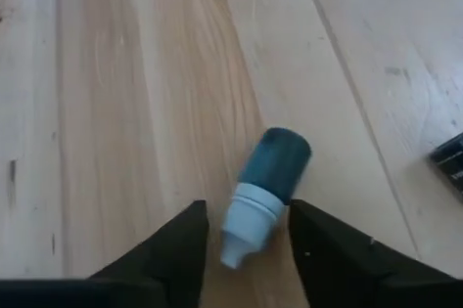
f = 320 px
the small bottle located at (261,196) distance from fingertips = 1.6 cm
